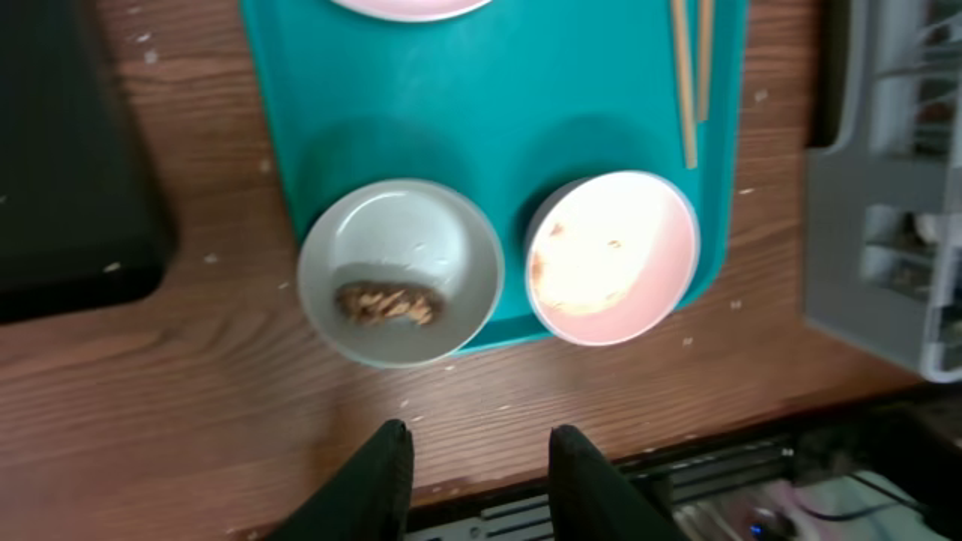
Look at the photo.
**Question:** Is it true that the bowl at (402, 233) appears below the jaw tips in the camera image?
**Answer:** No.

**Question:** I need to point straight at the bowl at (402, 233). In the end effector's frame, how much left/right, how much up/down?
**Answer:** Left: 53 mm, down: 48 mm.

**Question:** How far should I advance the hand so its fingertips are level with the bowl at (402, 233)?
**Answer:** 233 mm.

